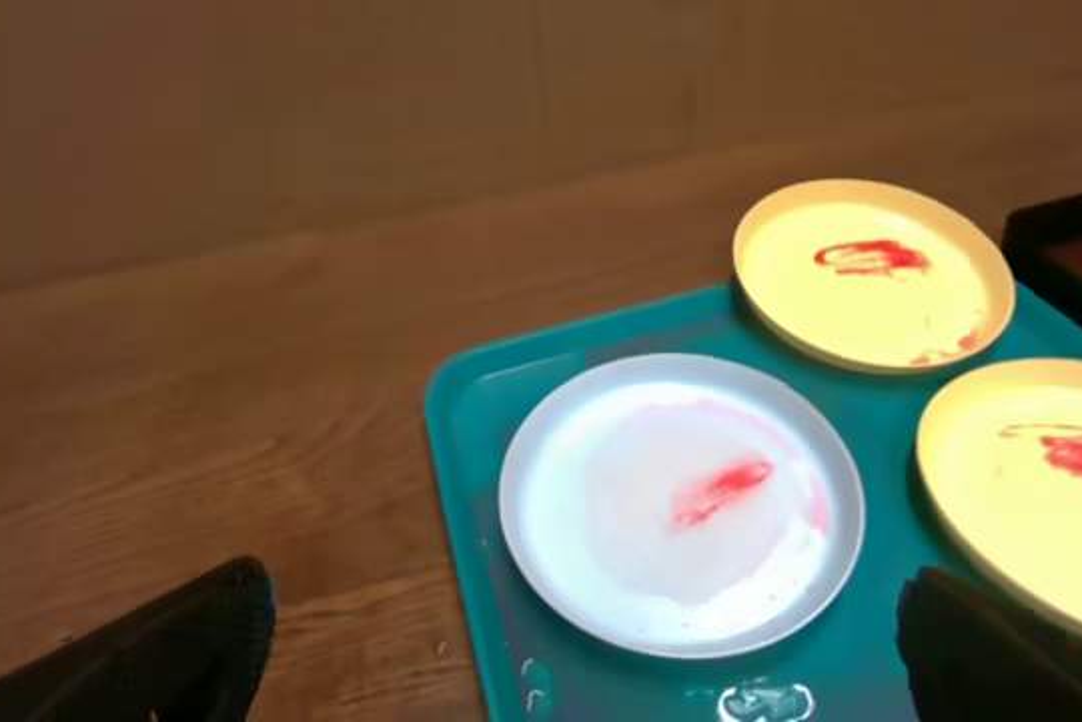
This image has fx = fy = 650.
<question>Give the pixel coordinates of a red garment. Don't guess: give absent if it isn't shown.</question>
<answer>absent</answer>
